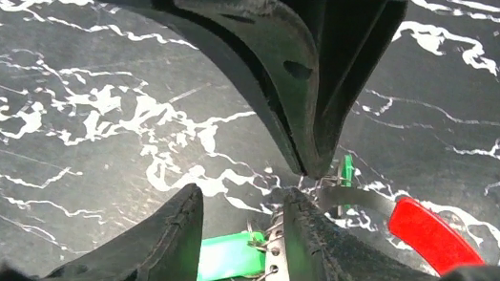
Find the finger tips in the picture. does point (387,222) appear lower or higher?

lower

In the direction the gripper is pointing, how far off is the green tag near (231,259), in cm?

0.9

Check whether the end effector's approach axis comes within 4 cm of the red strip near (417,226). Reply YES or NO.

NO

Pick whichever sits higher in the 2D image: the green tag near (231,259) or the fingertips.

the fingertips

